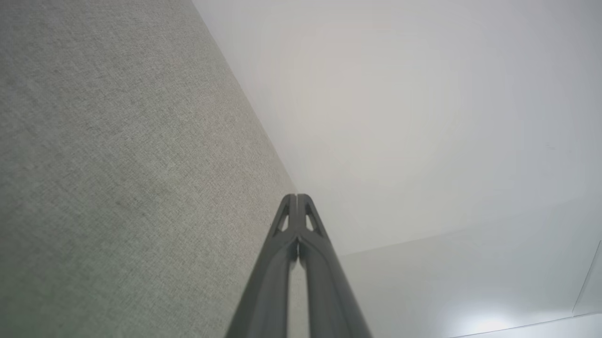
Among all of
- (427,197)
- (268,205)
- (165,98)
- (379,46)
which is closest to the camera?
(165,98)

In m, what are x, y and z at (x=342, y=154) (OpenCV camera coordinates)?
(0.115, -0.015, 0.636)

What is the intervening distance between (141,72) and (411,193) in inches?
26.81

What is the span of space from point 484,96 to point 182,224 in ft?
1.94

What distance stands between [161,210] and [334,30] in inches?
18.29

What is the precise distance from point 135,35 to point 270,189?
0.23 m

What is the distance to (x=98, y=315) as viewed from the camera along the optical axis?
0.12m

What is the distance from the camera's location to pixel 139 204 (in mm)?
156

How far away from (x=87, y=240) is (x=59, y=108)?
0.261 feet

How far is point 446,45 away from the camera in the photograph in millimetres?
426

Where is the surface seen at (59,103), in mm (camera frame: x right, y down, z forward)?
(-143, -34, 129)

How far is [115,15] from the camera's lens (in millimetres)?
188

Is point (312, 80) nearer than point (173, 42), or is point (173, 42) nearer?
point (173, 42)

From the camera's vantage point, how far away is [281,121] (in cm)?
60.6

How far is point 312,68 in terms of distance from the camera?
20.64 inches

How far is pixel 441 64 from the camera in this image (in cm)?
44.9

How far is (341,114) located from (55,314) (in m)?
0.55

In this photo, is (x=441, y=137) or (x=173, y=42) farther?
(x=441, y=137)

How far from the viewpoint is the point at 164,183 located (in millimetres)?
179

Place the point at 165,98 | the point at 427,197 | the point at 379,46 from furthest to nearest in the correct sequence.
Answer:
the point at 427,197
the point at 379,46
the point at 165,98

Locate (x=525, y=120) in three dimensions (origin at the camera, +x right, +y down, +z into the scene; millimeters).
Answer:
(495, -87, 488)

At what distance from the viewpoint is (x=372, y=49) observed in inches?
18.53
